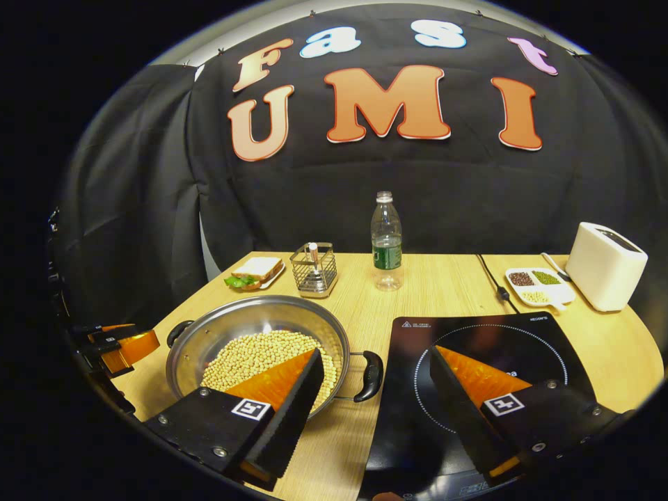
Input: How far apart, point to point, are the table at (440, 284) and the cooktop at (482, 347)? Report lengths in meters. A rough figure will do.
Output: 0.26 m
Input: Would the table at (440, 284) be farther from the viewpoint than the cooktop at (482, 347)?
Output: yes
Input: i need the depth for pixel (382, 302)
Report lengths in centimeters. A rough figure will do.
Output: 45 cm
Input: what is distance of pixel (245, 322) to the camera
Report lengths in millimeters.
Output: 356 mm
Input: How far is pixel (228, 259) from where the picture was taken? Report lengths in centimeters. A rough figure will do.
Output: 94 cm
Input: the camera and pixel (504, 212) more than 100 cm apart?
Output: no
